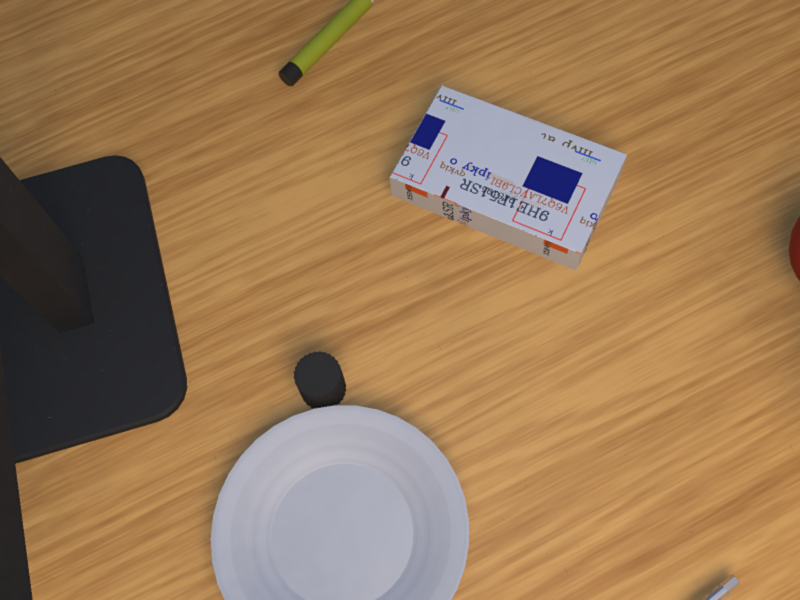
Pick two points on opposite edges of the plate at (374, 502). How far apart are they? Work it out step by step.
True size ≈ 15.9 cm
Opposite edges: (217, 502), (465, 502)
Size in pixels = 465 - 217 = 248 px
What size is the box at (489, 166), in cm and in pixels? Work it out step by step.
True size ≈ 15.0 cm
Opposite edges: (413, 135), (602, 213)
Size in pixels = √((602 - 413)² + (213 - 135)²) = 204 px
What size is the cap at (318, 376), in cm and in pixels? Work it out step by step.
True size ≈ 3.8 cm
Opposite edges: (310, 353), (328, 406)
Size in pixels = √((328 - 310)² + (406 - 353)²) = 56 px
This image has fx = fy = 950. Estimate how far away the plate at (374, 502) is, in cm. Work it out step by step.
Depth = focal length × true size / size in pixels = 950 × 15.9 / 248 = 60.9 cm
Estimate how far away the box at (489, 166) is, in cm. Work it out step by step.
Depth = focal length × true size / size in pixels = 950 × 15.0 / 204 = 69.9 cm
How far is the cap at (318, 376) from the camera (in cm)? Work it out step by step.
Depth = focal length × true size / size in pixels = 950 × 3.8 / 56 = 64.5 cm
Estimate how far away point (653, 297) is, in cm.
67.4
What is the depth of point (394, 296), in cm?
68.5
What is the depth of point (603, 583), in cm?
59.9
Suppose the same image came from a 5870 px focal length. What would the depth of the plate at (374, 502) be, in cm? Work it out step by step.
Depth = focal length × true size / size in pixels = 5870 × 15.9 / 248 = 376.3 cm
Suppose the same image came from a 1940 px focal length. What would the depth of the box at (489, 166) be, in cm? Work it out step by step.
Depth = focal length × true size / size in pixels = 1940 × 15.0 / 204 = 142.6 cm
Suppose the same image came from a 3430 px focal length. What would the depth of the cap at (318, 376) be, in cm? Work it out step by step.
Depth = focal length × true size / size in pixels = 3430 × 3.8 / 56 = 232.8 cm
